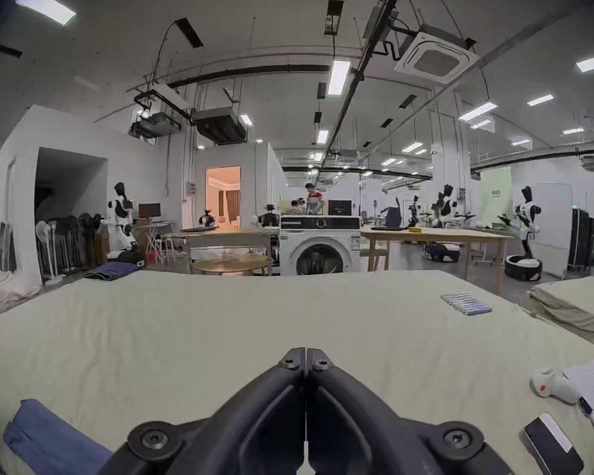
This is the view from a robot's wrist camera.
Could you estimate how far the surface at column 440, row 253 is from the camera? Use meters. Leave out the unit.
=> 3.548
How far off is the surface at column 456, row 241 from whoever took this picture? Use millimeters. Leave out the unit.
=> 1524
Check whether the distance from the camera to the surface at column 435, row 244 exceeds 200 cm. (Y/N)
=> Y
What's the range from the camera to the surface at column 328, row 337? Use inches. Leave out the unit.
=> 19.2
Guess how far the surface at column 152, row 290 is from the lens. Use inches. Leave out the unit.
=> 30.5
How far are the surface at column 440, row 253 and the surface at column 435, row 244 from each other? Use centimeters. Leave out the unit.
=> 24.3
